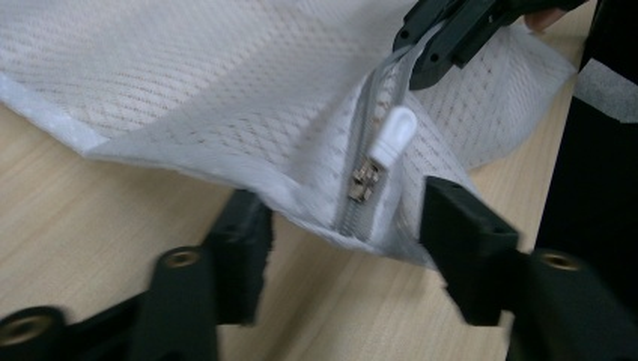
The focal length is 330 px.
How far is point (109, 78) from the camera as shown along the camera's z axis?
0.536 ft

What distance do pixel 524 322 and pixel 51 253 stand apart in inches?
6.24

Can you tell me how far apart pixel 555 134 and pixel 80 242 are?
0.284 metres

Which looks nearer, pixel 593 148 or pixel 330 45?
pixel 330 45

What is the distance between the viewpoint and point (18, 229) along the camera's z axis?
0.421 feet

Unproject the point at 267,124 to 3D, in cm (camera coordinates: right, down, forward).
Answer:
(-2.2, -2.4, 13.7)

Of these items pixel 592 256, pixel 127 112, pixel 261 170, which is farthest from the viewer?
pixel 592 256

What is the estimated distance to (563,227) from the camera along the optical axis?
0.888 ft

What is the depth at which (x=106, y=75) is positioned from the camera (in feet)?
0.539

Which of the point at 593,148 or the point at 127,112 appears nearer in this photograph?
the point at 127,112

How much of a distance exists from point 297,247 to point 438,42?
104 mm

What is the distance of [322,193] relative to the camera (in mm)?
105

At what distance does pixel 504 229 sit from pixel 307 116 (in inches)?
3.64

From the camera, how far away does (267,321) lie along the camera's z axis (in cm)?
13.4

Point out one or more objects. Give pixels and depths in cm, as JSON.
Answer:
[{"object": "metal slider", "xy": [364, 181], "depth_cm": 12.1}]

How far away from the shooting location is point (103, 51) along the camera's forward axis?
170 mm

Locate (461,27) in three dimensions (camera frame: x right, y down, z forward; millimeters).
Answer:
(55, -59, 125)

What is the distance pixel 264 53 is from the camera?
0.195 metres
